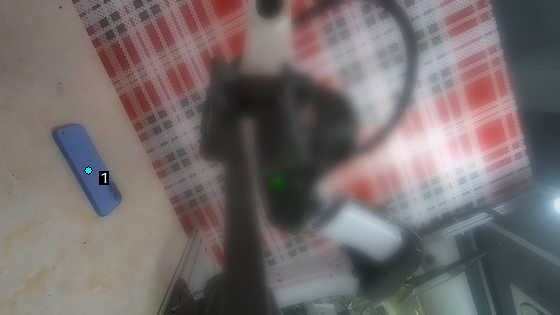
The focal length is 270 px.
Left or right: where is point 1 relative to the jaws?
left
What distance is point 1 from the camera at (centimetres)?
approx. 43.3 centimetres
